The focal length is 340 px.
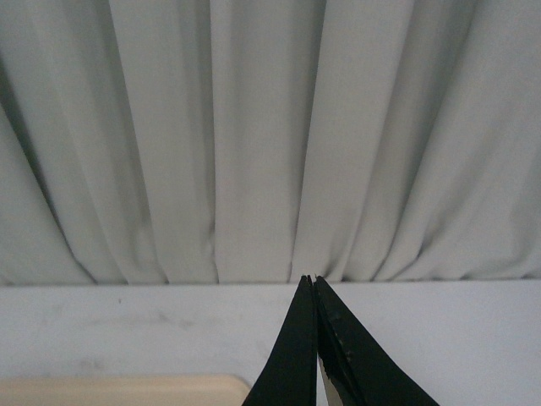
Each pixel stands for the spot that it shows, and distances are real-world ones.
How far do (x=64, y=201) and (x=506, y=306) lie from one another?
57.1 cm

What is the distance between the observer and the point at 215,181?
35.3 centimetres

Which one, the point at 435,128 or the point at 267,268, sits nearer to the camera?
the point at 435,128

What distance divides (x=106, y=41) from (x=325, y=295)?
305mm

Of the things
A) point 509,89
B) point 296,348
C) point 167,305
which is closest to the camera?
point 296,348

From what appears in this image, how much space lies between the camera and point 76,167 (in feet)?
1.17

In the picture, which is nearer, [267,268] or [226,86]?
[226,86]

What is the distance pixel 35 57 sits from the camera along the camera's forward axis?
11.64 inches

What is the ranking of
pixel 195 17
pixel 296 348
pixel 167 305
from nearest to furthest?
pixel 296 348, pixel 195 17, pixel 167 305

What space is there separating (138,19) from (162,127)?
9.0 centimetres

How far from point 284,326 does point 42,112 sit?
1.176ft

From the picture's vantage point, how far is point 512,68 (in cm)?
28.4

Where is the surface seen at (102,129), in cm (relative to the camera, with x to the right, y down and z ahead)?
(-16.3, -7.5, 32.5)

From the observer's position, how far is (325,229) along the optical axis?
396 mm

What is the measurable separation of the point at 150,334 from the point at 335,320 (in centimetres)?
39.0

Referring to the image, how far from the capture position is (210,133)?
32.9cm

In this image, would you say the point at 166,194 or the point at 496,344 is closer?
the point at 166,194

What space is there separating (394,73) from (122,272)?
0.40 metres

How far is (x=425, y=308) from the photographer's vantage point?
44.2cm

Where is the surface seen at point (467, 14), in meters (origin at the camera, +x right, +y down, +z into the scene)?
(0.166, -0.163, 0.283)

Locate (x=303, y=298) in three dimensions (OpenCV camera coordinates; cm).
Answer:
(0.8, 2.3, 8.6)

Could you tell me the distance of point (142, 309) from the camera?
0.44 m

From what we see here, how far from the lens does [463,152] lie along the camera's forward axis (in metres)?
0.34
